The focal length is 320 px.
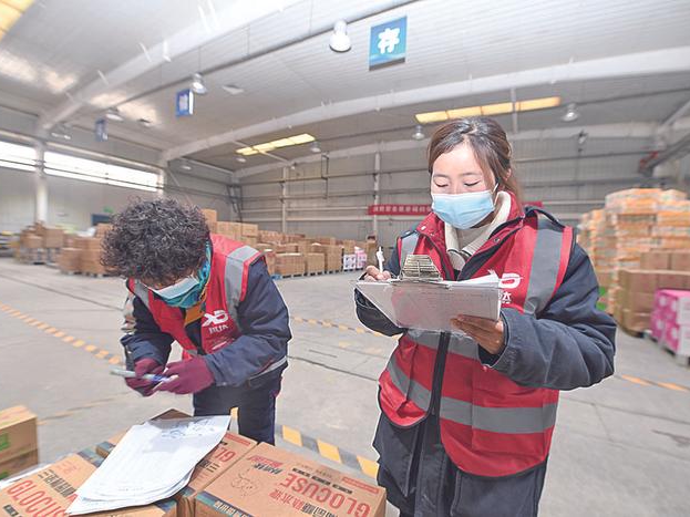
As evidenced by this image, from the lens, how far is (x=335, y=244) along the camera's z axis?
49.4 feet

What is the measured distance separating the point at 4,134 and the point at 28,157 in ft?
3.76

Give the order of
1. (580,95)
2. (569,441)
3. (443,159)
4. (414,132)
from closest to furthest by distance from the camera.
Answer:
(443,159), (569,441), (580,95), (414,132)

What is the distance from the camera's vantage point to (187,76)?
924cm

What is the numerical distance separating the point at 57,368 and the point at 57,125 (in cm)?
1549

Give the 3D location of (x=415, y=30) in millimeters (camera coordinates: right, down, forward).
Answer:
(1606, -5127, 7138)

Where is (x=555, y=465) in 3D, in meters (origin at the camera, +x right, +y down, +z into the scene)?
(1.34, 1.31, 1.99)

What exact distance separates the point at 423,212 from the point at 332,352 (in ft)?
41.1

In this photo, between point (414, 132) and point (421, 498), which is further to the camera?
point (414, 132)

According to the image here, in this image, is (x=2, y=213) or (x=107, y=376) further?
(x=2, y=213)

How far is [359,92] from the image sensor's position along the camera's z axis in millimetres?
10284

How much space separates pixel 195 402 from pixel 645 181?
50.4 feet

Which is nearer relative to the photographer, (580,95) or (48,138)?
(580,95)

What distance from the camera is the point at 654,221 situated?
5.20 meters

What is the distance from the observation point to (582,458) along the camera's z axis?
6.74 ft

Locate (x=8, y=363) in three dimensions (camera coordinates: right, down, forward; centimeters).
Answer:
(-349, 109, 344)

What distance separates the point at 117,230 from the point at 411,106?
1172cm

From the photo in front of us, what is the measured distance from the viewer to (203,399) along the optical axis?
1.44 m

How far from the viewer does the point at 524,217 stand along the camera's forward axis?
0.86 meters

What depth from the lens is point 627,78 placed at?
8.11m

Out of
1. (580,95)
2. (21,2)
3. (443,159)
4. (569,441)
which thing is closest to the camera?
(443,159)

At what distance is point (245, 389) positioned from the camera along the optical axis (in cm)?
141

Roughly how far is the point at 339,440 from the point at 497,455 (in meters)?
1.71
